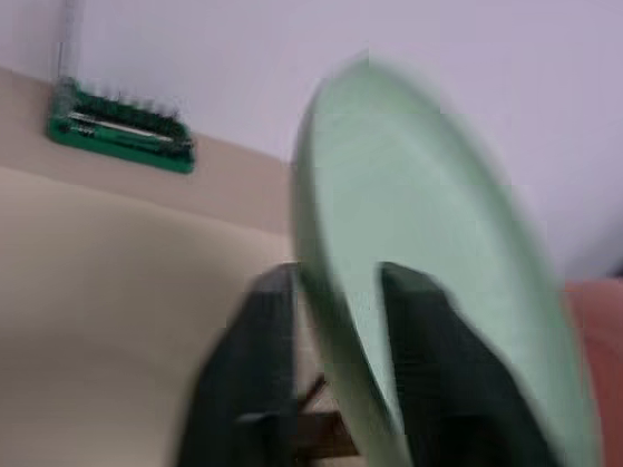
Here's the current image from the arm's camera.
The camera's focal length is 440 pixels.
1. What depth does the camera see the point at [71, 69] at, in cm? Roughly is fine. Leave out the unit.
52
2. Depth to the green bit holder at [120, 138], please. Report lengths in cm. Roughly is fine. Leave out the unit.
48
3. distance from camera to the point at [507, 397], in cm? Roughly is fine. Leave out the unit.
6
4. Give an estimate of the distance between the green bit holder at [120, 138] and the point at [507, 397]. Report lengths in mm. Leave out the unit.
500
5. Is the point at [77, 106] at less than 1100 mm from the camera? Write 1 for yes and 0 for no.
1
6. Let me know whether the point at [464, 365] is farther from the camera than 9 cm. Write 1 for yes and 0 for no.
0
